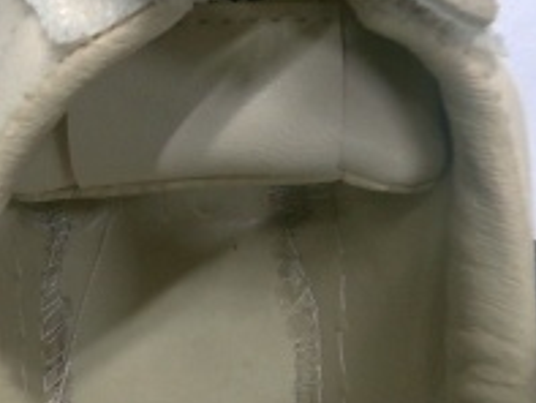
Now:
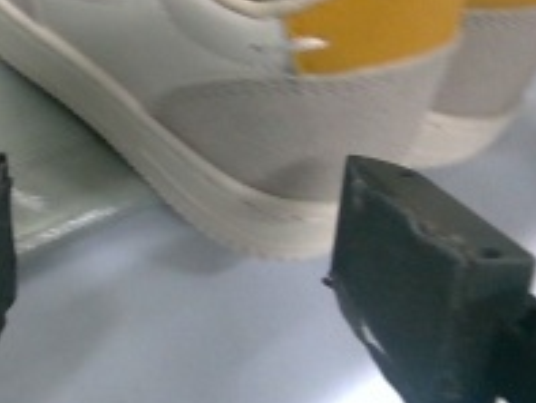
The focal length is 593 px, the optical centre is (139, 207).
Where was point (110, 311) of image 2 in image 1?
out of view
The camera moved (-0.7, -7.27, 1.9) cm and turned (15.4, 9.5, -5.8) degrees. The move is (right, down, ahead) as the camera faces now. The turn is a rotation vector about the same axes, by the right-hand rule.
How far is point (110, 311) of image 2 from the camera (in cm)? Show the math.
In image 1: out of view, so can't triangulate
Depth by eye ~ 14.4 cm
